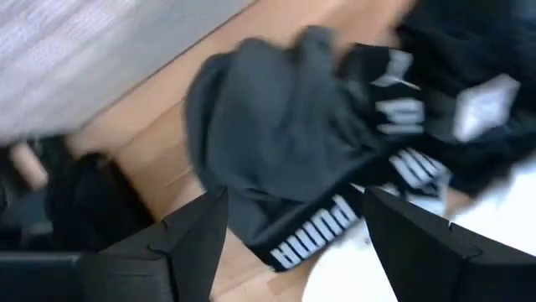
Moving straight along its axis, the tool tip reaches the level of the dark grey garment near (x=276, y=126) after 4 in.
